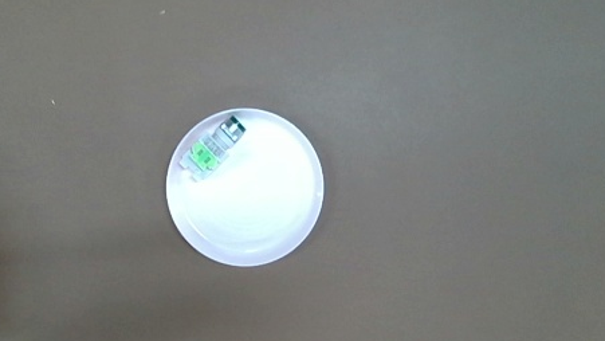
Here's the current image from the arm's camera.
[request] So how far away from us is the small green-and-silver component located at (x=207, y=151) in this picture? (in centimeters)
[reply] ~59.2 cm
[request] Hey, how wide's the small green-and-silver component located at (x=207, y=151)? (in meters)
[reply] ~0.036 m
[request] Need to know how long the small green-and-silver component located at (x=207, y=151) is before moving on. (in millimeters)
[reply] ~80 mm
